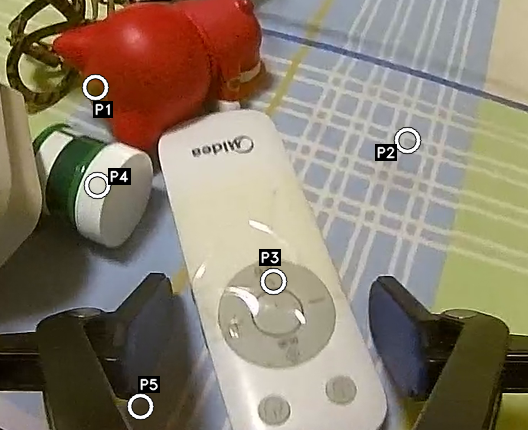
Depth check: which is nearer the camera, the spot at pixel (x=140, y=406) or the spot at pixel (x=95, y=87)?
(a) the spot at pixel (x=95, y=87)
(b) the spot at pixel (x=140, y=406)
(b) the spot at pixel (x=140, y=406)
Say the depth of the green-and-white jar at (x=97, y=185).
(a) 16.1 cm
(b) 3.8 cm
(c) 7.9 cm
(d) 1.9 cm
(a) 16.1 cm
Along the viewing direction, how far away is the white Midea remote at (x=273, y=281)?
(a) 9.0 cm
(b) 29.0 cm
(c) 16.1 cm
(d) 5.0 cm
(c) 16.1 cm
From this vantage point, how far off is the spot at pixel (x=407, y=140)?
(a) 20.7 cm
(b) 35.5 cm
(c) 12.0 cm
(a) 20.7 cm
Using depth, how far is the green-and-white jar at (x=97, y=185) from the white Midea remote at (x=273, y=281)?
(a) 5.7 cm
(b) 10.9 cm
(a) 5.7 cm
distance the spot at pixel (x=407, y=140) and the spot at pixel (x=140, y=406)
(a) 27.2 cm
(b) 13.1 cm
(b) 13.1 cm
